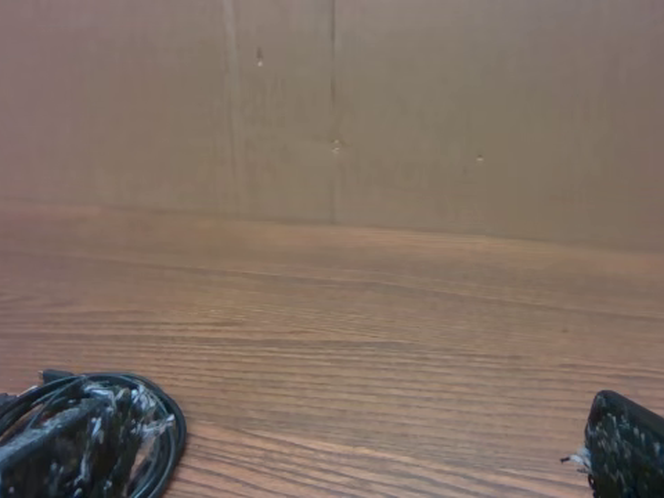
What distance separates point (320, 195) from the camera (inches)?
26 in

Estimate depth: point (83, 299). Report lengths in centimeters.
49 cm

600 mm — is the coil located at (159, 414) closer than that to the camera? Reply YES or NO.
YES

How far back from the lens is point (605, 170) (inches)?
21 in

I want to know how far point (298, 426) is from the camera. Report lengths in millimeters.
325 mm

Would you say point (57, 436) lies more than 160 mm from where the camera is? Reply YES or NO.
NO

